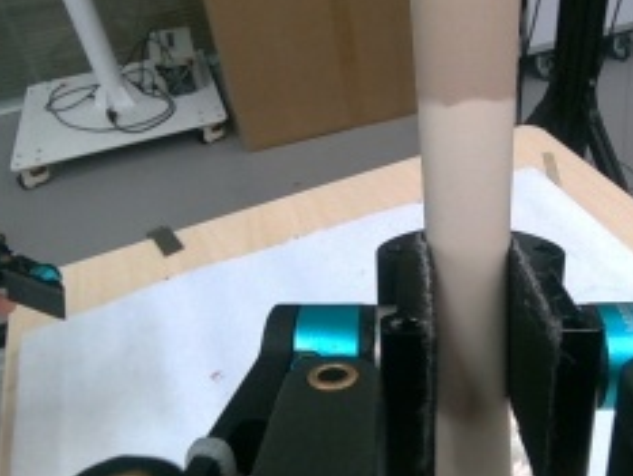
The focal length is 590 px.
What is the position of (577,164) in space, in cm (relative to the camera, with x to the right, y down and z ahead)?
(29.0, -8.2, 62.8)

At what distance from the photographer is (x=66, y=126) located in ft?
7.12

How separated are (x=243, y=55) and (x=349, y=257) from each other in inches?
57.87

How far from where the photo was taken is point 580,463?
75 millimetres

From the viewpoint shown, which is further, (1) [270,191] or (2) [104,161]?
(2) [104,161]

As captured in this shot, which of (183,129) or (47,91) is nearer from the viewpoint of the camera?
(183,129)

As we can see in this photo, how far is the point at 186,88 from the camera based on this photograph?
2.21 m

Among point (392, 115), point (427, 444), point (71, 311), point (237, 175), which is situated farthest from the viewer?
point (392, 115)

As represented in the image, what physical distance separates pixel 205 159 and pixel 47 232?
0.52m

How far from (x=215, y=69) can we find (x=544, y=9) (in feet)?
4.17

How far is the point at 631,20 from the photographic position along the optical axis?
2.14 meters

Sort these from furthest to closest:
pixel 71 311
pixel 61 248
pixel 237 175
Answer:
1. pixel 237 175
2. pixel 61 248
3. pixel 71 311

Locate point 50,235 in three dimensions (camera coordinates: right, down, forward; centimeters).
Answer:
(-75.8, -0.5, 183.6)

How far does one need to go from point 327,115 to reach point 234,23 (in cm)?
41.5

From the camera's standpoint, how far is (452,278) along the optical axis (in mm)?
92

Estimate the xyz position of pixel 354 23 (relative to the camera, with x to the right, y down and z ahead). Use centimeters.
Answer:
(12.4, -66.8, 186.6)

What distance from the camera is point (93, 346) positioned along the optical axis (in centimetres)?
50.9

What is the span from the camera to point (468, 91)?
80 mm

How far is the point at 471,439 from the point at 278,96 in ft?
6.36

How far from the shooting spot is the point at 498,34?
0.08 metres

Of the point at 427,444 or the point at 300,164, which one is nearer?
the point at 427,444

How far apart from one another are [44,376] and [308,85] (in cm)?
159.8

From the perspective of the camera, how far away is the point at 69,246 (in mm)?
1774
